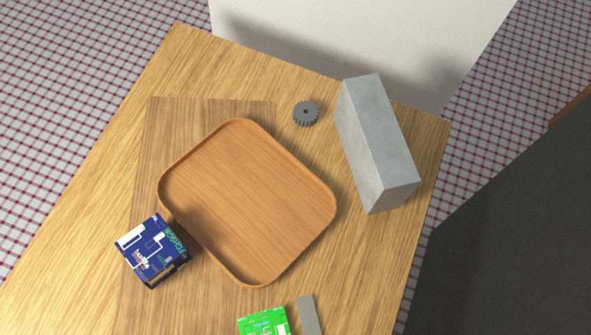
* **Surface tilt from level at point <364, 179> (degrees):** 90°
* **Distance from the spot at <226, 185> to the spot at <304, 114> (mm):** 222 millimetres
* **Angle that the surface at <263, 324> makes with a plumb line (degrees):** 82°
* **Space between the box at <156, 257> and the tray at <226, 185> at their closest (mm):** 17 millimetres
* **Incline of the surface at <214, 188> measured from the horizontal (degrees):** 0°
